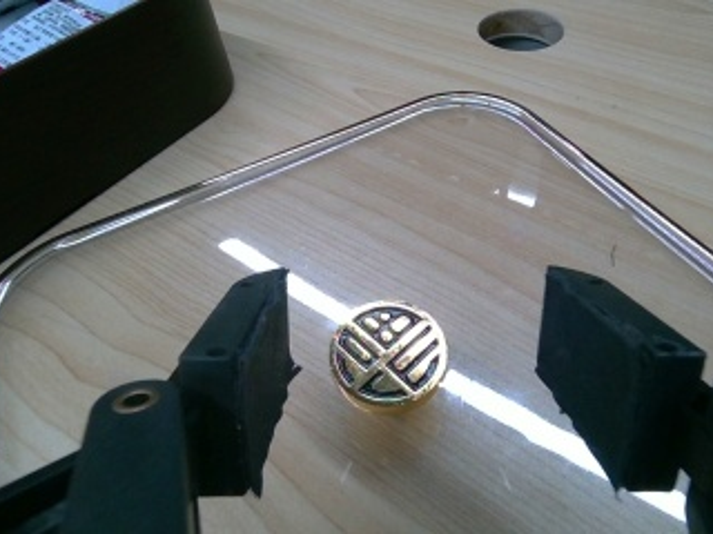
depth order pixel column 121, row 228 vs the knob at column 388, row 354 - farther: Pixel column 121, row 228
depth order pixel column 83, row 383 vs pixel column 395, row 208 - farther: Pixel column 395, row 208
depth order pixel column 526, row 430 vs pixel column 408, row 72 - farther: Pixel column 408, row 72
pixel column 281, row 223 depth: 207 mm
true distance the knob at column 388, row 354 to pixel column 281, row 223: 95 mm
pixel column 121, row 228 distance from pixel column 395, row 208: 120 mm
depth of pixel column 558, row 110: 235 mm
